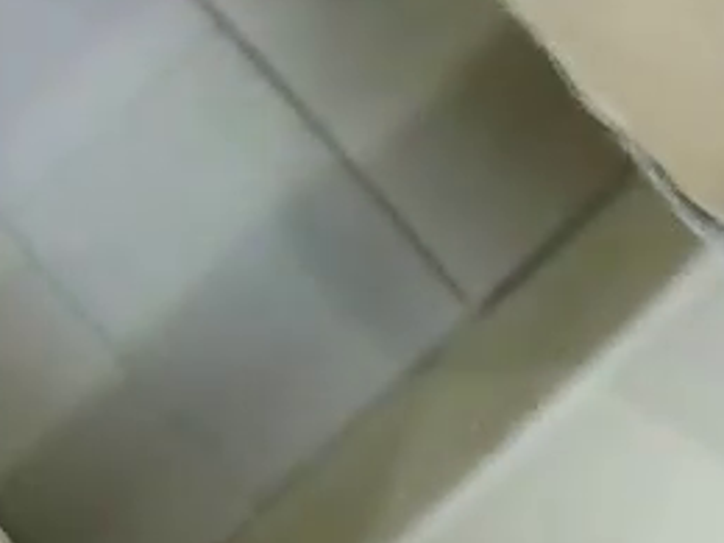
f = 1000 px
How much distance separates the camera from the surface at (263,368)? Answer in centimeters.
Roughly 32.4 cm.

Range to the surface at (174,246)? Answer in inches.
Roughly 12.5 in.

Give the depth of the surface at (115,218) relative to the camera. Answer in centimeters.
Roughly 31.3 cm.

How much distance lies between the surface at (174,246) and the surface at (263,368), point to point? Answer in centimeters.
Roughly 4.9 cm.

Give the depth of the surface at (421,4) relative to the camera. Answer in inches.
Roughly 12.8 in.

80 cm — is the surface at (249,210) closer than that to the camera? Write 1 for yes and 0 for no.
1

